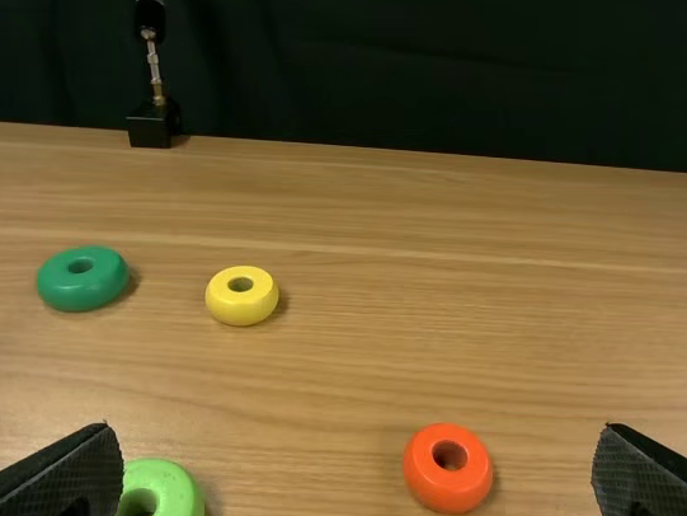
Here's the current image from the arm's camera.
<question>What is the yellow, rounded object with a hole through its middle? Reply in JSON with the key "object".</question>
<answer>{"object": "ring"}</answer>
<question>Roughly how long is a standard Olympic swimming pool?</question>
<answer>A standard Olympic swimming pool is 50 metres long.</answer>
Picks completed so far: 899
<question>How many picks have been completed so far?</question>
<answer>899 picks</answer>
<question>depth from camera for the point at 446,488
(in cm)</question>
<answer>The picture puts the point at 446,488 at a depth of 22.1 centimeters.</answer>
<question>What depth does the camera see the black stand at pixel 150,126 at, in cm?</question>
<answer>In this image, the depth of the black stand at pixel 150,126 is roughly 55.9 centimeters.</answer>
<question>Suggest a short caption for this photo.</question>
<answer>Colourful rings on a table</answer>
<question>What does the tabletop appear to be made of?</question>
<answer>The tabletop appears to be made of wood or a wood-look laminate.</answer>
